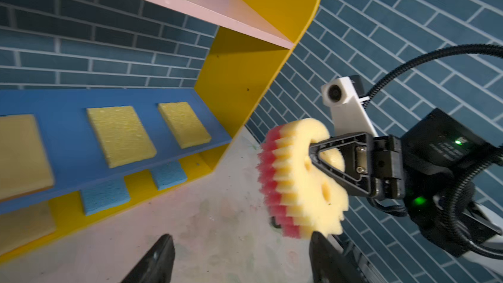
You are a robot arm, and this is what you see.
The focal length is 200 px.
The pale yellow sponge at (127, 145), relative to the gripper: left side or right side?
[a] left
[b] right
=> [a] left
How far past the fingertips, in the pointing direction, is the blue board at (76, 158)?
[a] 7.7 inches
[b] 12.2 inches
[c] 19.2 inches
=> [a] 7.7 inches
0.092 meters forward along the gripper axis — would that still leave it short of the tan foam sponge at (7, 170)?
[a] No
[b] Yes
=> [b] Yes
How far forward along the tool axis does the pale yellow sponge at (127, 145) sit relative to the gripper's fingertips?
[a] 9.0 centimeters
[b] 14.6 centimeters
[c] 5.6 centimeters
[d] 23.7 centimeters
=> [d] 23.7 centimeters
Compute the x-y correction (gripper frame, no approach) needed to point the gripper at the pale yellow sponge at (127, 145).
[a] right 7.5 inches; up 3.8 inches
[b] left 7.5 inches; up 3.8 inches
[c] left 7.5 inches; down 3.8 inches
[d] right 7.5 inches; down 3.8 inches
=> [c] left 7.5 inches; down 3.8 inches
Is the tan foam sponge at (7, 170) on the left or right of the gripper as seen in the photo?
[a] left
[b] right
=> [a] left
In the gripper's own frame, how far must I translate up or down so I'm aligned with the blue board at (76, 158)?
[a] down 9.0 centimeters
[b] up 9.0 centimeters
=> [a] down 9.0 centimeters
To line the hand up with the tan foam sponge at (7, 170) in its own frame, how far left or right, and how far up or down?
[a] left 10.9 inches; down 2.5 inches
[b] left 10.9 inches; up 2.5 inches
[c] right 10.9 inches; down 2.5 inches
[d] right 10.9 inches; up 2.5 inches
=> [a] left 10.9 inches; down 2.5 inches
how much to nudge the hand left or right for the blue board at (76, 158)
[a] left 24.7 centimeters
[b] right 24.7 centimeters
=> [a] left 24.7 centimeters
